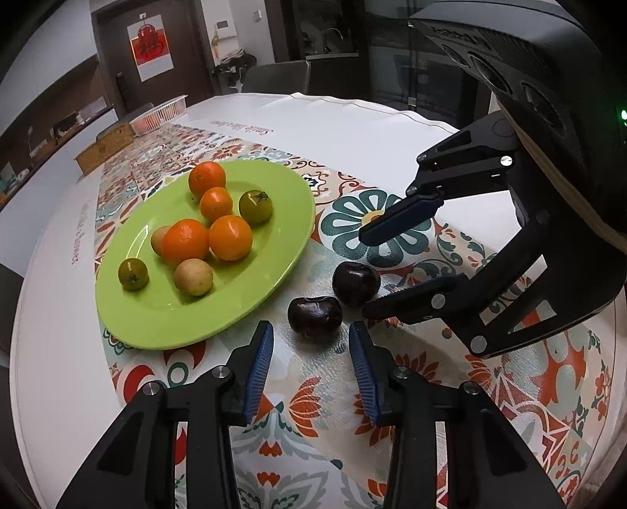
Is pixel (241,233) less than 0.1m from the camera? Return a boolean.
false

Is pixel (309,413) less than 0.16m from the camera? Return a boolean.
true

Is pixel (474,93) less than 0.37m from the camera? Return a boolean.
false

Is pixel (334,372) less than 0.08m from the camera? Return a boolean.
false

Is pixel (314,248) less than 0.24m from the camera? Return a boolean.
true

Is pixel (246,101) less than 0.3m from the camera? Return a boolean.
false

